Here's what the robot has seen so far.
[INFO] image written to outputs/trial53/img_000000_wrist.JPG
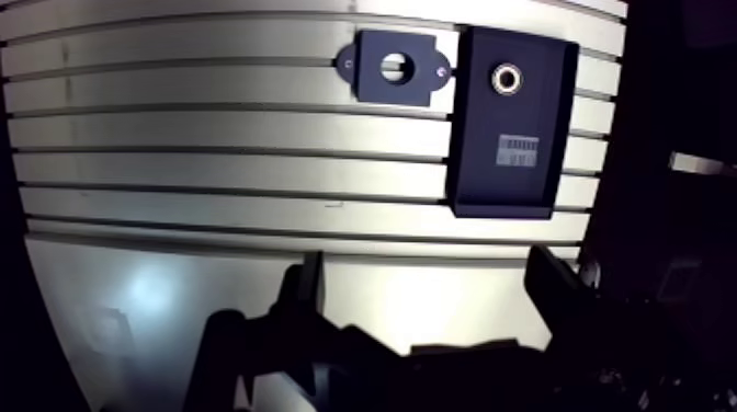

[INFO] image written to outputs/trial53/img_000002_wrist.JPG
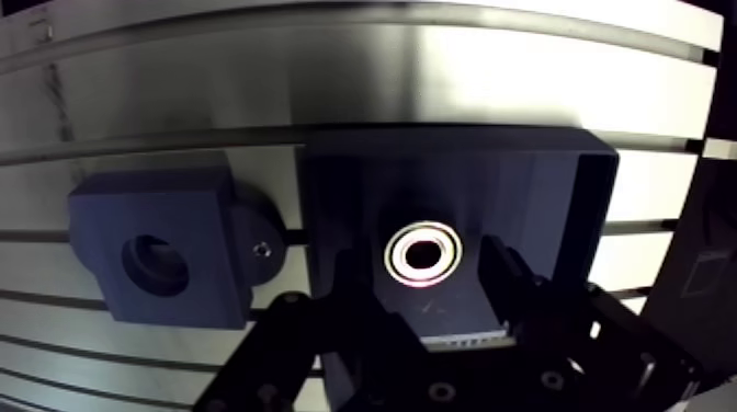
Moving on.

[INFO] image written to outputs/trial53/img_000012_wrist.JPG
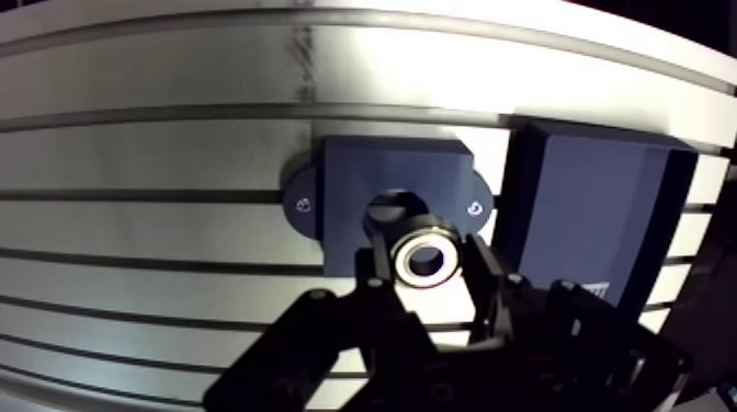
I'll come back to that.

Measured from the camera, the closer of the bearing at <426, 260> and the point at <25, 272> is the bearing at <426, 260>.
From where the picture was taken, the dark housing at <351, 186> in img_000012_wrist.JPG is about 208 millimetres away.
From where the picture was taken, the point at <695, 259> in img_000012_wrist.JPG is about 282 millimetres away.
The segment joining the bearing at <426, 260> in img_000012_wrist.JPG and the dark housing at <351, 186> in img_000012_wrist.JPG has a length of 53 millimetres.
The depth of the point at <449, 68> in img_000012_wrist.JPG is 207 millimetres.
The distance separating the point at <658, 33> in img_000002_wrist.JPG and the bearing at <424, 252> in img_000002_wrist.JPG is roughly 155 millimetres.
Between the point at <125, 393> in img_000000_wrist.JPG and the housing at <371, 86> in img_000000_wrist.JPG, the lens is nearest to the housing at <371, 86> in img_000000_wrist.JPG.
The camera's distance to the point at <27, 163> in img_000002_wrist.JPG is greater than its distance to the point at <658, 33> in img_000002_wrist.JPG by 29 millimetres.
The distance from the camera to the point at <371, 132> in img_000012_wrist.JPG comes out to 220 millimetres.
